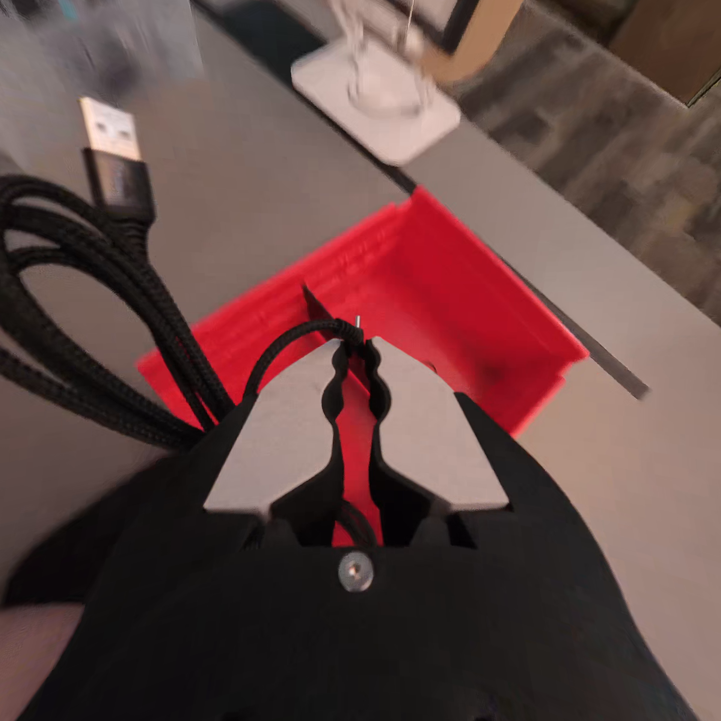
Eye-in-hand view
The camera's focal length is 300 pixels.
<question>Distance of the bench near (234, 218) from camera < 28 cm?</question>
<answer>Nope</answer>
